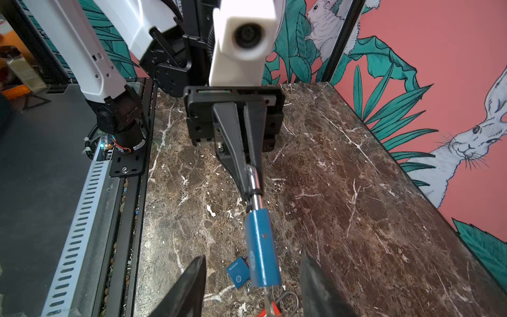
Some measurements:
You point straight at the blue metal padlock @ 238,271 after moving 2.1 cm to the left and 22.4 cm down.
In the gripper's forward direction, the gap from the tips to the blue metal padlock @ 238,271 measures 14.6 cm.
